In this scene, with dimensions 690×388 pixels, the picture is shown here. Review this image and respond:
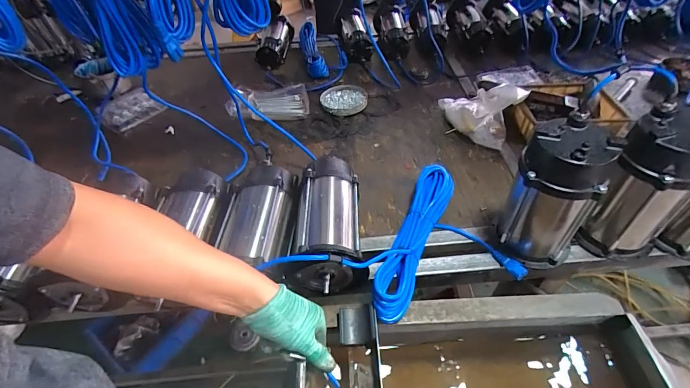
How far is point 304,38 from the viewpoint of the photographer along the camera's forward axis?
1.28m

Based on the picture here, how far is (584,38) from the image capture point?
1068mm

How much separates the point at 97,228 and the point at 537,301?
2.175 feet

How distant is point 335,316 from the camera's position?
60.4 cm

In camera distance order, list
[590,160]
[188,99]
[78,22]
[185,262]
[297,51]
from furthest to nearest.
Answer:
[297,51]
[188,99]
[78,22]
[590,160]
[185,262]

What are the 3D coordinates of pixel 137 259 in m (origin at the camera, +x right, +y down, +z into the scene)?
(-0.226, 0.072, 0.375)

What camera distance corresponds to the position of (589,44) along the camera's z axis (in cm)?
107.2

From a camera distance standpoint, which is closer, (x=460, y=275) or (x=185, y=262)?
(x=185, y=262)

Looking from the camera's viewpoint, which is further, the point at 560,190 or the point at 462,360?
the point at 462,360

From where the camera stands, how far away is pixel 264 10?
0.61m

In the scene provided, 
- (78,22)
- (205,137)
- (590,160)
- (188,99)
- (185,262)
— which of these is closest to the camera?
(185,262)

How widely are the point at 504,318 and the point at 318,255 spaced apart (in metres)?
0.34

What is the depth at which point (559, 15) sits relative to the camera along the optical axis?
3.942ft

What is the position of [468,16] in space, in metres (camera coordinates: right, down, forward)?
(0.445, -0.640, 1.239)

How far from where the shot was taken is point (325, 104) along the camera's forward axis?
100.3cm

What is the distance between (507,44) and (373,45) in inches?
17.56

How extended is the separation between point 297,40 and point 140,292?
1147mm

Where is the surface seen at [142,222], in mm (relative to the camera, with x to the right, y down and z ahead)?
(-228, 32, 387)

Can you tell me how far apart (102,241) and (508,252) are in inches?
25.11

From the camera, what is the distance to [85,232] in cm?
35.2

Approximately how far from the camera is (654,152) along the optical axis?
0.50m

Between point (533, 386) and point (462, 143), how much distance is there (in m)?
0.55
